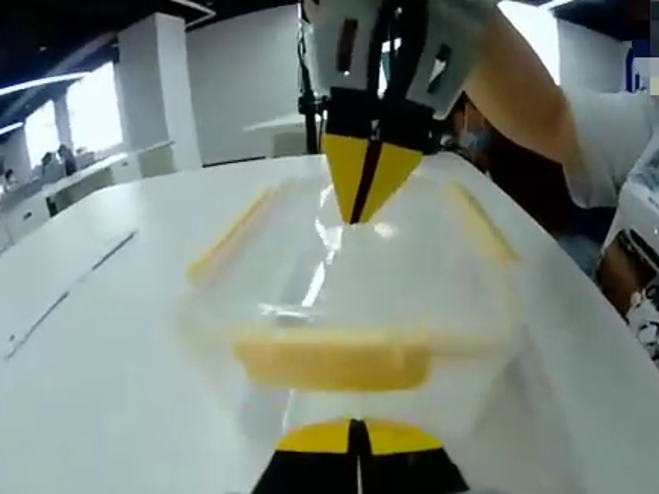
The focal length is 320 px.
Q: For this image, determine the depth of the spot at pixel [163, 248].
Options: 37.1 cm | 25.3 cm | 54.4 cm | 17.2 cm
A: 37.1 cm
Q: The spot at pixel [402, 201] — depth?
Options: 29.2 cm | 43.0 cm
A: 43.0 cm
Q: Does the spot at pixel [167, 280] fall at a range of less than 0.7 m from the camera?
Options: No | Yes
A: Yes
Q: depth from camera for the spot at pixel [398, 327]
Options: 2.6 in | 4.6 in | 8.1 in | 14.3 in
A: 8.1 in
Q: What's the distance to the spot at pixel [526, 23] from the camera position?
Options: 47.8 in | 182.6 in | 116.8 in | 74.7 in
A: 116.8 in
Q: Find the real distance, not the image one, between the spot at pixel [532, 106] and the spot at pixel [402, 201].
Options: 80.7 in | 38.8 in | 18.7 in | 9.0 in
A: 9.0 in
